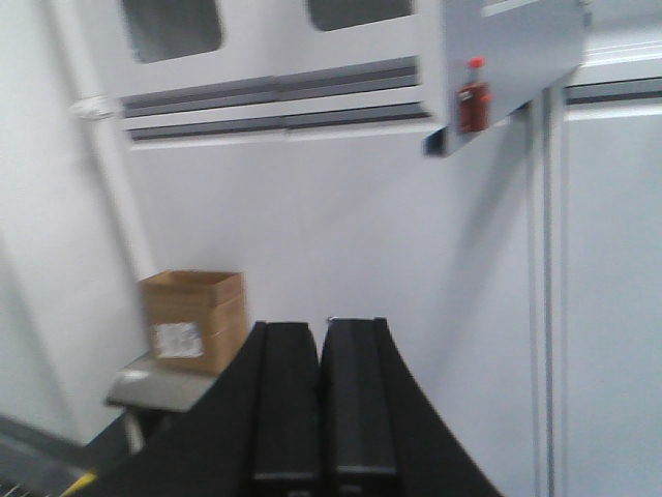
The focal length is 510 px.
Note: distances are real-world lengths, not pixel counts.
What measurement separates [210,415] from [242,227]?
1.021 meters

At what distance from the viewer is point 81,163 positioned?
129.5cm

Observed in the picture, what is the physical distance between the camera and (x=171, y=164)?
1.127m

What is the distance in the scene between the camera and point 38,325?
124.7cm

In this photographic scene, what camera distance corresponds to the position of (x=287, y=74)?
0.903 metres

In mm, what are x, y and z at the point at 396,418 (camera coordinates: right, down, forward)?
(13, 32, 84)

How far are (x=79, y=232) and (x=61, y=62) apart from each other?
1.358 ft

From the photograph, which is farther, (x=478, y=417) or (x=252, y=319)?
(x=252, y=319)

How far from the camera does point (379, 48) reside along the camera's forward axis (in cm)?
80.6

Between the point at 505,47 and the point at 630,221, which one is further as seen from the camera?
the point at 630,221

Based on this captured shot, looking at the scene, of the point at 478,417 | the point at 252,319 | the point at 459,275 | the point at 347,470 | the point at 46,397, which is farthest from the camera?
the point at 46,397

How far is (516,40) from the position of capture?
46.5cm

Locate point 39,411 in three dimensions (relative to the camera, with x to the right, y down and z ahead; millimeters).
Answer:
(-757, 506, 1392)

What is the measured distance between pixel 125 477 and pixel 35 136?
132.2 centimetres

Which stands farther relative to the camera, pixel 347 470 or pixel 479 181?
pixel 479 181

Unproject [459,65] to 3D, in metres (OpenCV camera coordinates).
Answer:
(0.105, -0.119, 0.383)

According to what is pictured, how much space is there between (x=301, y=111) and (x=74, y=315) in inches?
33.13

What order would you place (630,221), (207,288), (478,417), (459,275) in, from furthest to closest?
(207,288) → (478,417) → (459,275) → (630,221)

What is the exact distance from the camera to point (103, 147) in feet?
3.973

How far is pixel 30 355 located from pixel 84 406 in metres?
0.199

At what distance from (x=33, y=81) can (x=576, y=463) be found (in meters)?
1.373

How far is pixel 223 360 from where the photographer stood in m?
1.092

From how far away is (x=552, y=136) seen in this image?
0.727 meters
